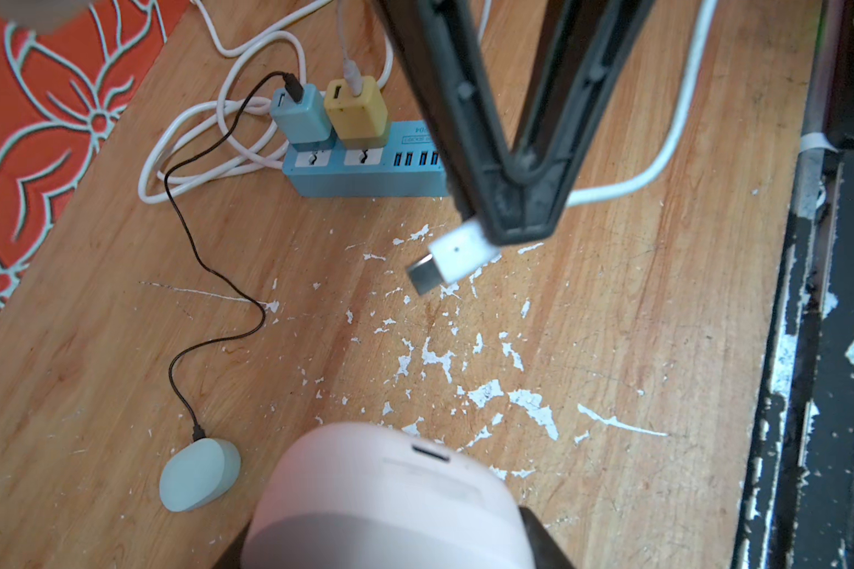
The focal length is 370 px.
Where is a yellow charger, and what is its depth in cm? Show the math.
Position in the image: (359, 119)
Edge pixels: (329, 120), (385, 106)
Apparent span = sqrt((385 - 329)^2 + (120 - 106)^2) = 58 px
True span: about 4.5 cm
Depth = focal length * true span / apparent span = 370 * 4.5 / 58 = 28.7 cm
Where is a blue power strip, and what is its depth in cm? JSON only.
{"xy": [399, 170], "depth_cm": 30.0}
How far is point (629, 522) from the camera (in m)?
0.214
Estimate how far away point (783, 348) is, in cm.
21.9
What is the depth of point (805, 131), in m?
0.249
